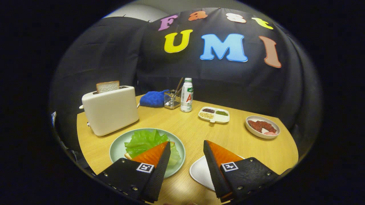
> does the white bottle seen at (186, 95) sit closer to the lens than the wooden table seen at (194, 127) does
Return a boolean.
false
> From the camera, how far is the point at (231, 145)?
10.6 inches
> How much further away from here is the blue cloth seen at (153, 98) than the white tray seen at (201, 172)?
14.6 inches
> depth of the point at (193, 43)
24.0 inches
> Which is closer to where the photo was taken from, the white toaster seen at (111, 110) or the pale green plate seen at (118, 148)?
the pale green plate
> Farther one, the point at (120, 63) or the point at (235, 49)?
the point at (120, 63)
